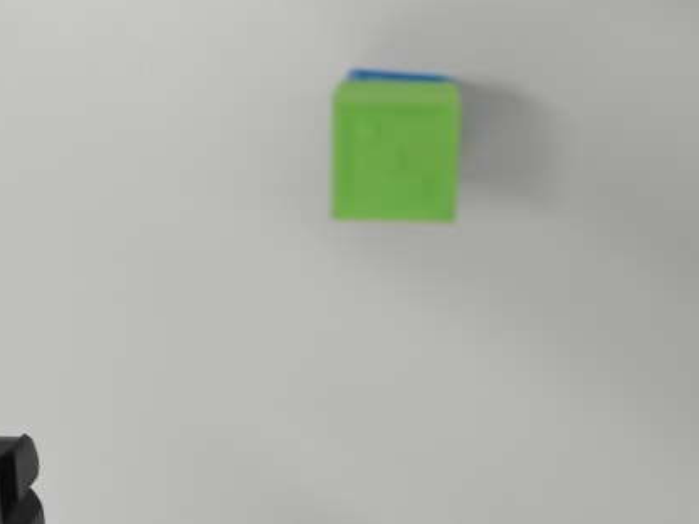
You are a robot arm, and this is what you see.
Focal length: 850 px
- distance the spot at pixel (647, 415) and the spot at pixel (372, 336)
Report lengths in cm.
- 17 cm
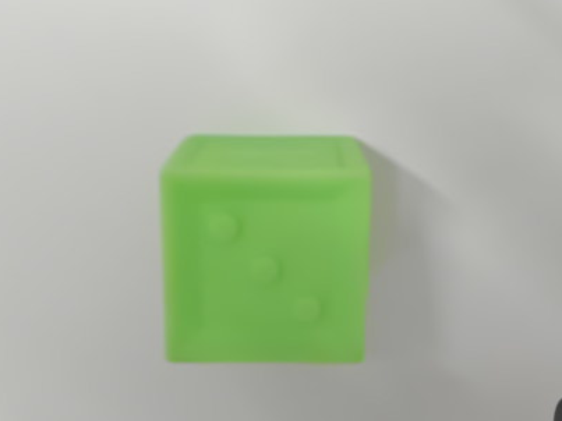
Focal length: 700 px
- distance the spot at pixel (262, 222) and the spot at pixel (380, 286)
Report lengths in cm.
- 8 cm
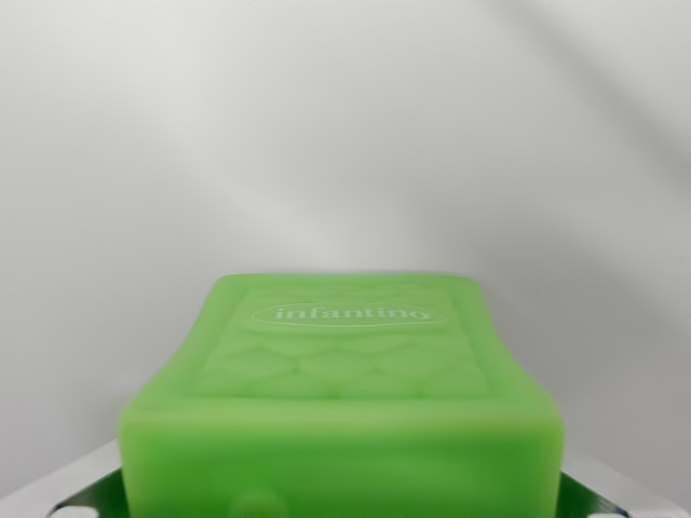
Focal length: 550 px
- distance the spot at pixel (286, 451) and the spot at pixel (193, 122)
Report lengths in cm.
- 7 cm
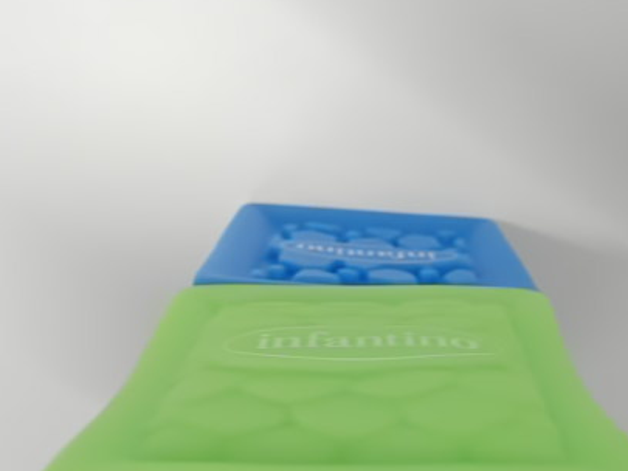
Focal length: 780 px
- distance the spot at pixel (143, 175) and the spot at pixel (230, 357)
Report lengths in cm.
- 8 cm
